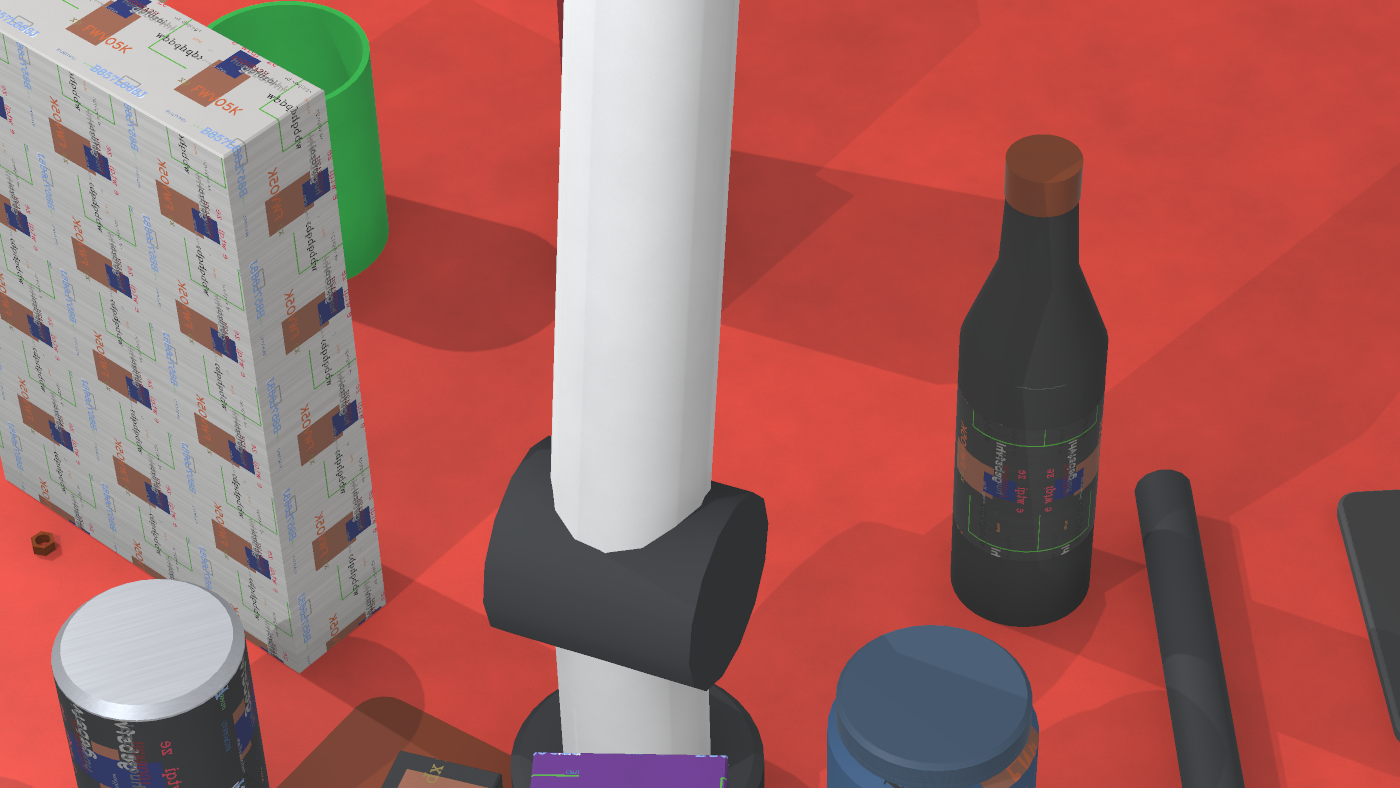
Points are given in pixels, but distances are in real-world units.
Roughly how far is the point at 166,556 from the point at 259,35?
11.21 inches

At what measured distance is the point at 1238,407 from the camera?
1572 millimetres

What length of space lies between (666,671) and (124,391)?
0.29m

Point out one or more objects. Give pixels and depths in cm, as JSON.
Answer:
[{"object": "nut", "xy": [43, 539], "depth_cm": 152.4}, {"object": "box", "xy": [183, 315], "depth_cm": 136.0}]

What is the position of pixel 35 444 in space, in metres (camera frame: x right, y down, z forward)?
(-0.290, 0.022, 1.514)

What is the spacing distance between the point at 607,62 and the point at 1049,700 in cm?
40.9

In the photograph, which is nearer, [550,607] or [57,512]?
[550,607]

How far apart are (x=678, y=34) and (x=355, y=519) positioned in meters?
0.36

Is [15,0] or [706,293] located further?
[15,0]

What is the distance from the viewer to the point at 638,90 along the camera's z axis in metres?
1.16

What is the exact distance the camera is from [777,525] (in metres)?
1.52

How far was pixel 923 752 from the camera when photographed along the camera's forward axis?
1.27 m

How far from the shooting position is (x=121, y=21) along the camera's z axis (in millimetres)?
1337

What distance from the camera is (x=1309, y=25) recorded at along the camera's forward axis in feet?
5.84

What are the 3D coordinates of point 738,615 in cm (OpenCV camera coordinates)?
(1.5, 8.4, 131.5)

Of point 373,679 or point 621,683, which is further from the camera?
point 373,679

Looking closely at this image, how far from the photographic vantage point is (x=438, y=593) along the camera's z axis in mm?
1498

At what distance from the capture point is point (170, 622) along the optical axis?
4.383 feet
